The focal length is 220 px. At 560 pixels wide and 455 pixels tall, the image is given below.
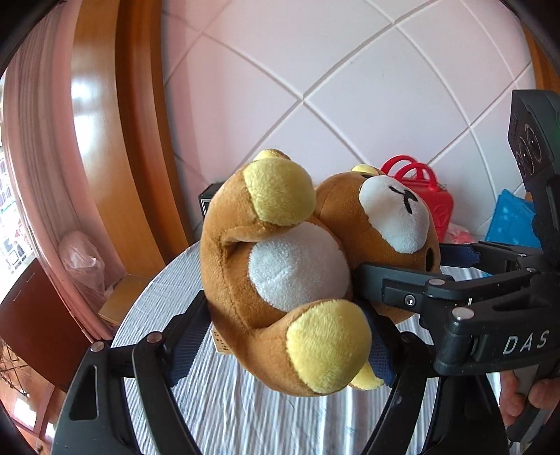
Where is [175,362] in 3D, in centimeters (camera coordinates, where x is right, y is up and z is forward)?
(-3.8, -4.7, 6.3)

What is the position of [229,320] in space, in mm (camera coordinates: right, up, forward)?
(-22, -36, 86)

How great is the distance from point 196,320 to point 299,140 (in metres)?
0.601

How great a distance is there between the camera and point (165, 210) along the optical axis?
2.127ft

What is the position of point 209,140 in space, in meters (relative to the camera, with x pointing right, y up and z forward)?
(-0.222, 0.307, 0.610)

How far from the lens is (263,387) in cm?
31.2

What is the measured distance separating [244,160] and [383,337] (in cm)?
65.3

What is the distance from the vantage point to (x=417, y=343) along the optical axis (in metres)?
0.061

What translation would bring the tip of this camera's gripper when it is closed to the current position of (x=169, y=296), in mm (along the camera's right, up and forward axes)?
(-292, -125, 370)

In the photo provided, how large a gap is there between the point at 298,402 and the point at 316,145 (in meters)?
0.631

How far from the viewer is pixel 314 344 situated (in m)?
0.055

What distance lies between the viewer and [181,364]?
0.067 meters

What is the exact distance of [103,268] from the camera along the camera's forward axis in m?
0.863

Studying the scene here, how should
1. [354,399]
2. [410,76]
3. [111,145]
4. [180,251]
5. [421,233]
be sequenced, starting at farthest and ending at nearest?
[180,251]
[111,145]
[410,76]
[354,399]
[421,233]

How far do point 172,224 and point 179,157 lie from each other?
0.236 meters

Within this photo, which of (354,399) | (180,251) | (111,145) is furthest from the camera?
(180,251)

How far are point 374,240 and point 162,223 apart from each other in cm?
74.5

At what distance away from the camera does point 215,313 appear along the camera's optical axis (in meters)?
0.092

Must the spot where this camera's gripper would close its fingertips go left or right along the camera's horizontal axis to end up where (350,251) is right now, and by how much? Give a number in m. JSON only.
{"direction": "right", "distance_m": 0.032}

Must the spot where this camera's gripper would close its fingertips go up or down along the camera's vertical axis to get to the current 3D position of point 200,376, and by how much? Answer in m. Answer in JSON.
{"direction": "down", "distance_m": 0.232}

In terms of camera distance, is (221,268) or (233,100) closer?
(221,268)

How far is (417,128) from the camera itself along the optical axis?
496mm

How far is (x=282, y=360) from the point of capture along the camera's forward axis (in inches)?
2.38

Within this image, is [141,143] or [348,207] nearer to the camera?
[348,207]

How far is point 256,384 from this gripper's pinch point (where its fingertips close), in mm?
299

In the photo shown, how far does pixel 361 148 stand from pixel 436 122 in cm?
28.5
